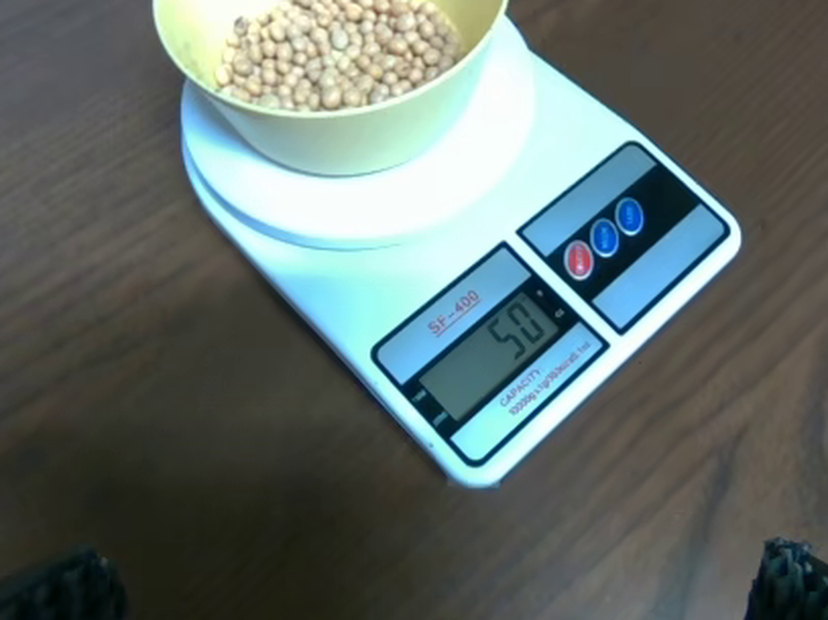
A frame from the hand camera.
Operator: Could you tell me the width of the display (cm)?
Robot: 2.1
Operator: Please tell me how long the display is. Report lengths in cm.
Robot: 5.0
